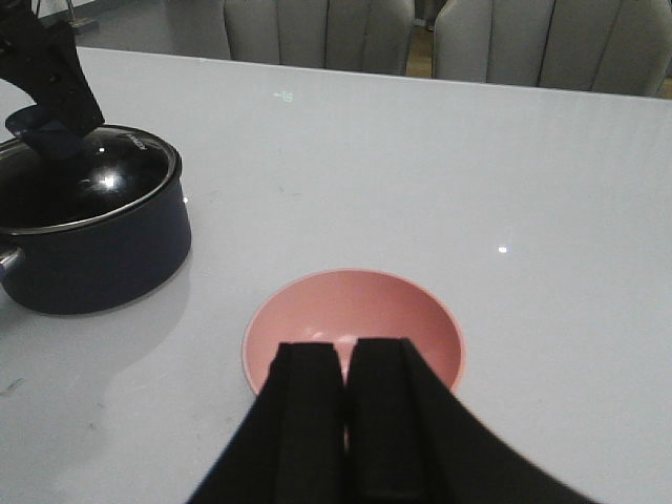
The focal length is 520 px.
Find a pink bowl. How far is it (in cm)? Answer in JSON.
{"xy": [357, 309], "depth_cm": 37.7}
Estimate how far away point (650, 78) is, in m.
1.017
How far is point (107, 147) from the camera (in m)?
0.442
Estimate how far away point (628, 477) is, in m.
0.304
